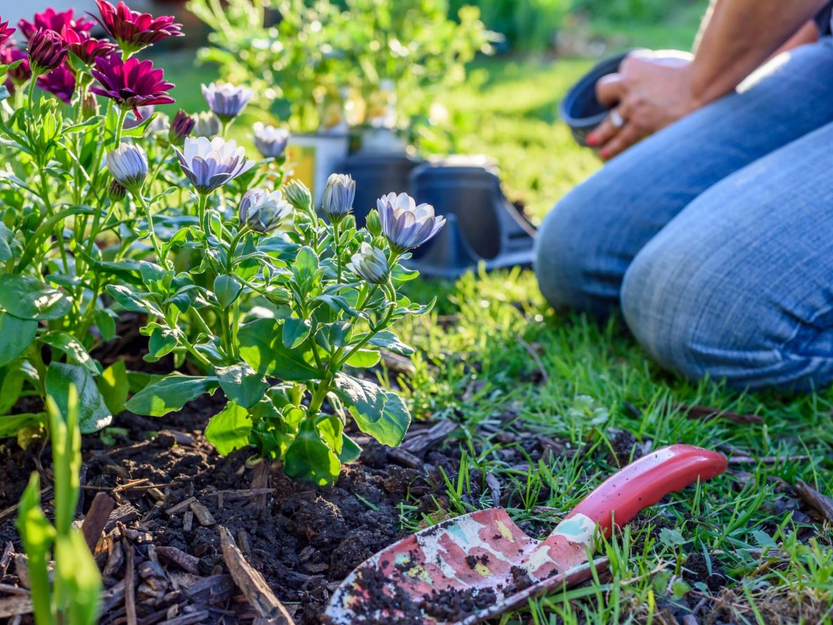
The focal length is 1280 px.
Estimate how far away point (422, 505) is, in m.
1.006
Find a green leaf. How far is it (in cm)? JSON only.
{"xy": [170, 394], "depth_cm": 92.4}
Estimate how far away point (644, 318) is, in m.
1.267
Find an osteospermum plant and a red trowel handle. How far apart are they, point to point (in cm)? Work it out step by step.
Osteospermum plant: at (288, 326), depth ≈ 90.2 cm
Red trowel handle: at (648, 483), depth ≈ 97.3 cm
Gap across the image ≈ 29.2 cm
Depth gap = 97.3 - 90.2 = 7.1 cm
Distance = √(gap across the image² + depth gap²) = √(29.2² + 7.1²) = 30.1 cm
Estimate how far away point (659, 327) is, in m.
1.246
